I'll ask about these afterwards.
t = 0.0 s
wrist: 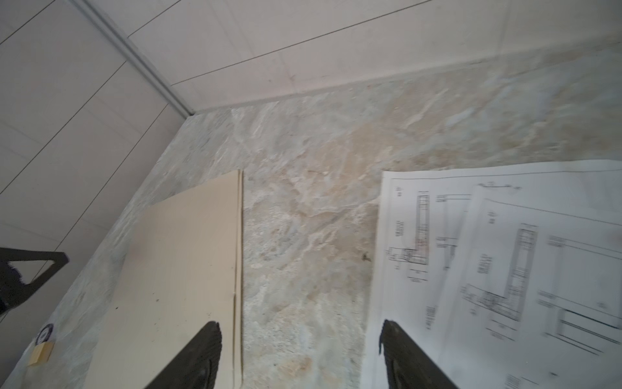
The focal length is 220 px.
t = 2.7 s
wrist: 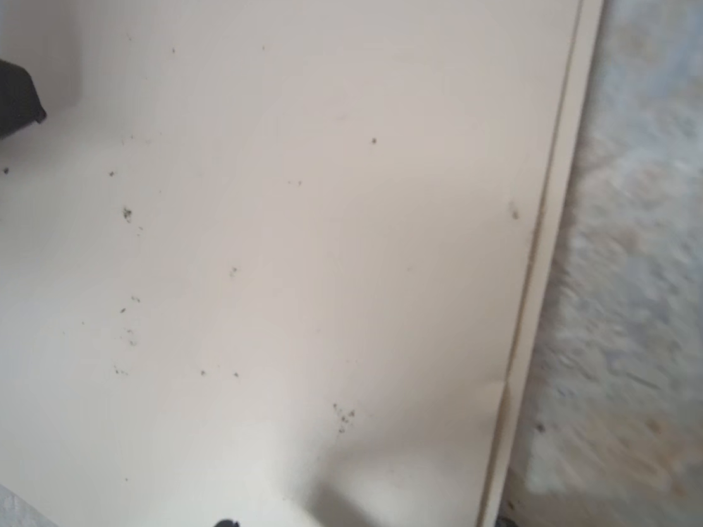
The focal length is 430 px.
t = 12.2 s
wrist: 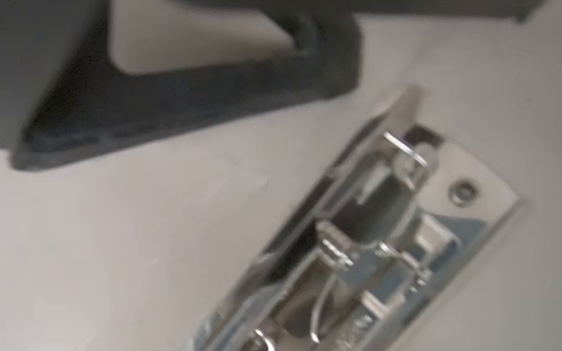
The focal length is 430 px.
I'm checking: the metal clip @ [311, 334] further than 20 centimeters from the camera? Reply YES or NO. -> NO
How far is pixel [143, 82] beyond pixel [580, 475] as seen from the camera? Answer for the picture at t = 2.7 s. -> roughly 7.7 centimeters
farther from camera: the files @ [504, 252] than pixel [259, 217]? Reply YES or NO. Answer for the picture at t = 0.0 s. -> NO
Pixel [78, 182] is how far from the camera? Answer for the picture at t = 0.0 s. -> roughly 51.8 centimeters
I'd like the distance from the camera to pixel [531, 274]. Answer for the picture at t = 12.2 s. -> roughly 10.0 centimeters
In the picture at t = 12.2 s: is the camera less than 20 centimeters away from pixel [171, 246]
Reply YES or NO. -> YES
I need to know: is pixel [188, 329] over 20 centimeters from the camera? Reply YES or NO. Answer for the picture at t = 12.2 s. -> NO
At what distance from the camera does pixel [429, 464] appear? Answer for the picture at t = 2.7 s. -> roughly 10.1 centimeters
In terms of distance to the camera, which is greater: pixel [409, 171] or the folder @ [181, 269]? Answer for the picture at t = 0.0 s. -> the folder @ [181, 269]
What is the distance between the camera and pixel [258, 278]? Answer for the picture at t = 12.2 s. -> roughly 10.1 centimeters
